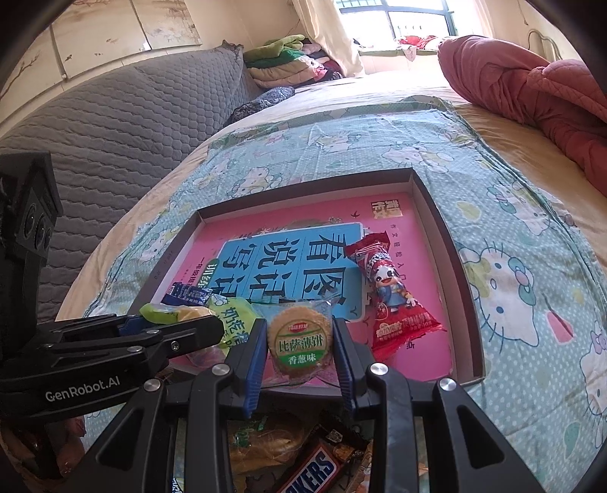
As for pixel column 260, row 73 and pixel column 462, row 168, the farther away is pixel column 260, row 73.
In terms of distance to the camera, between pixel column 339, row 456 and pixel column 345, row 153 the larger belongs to pixel column 345, row 153.
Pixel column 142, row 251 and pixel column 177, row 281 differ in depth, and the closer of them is pixel column 177, row 281.
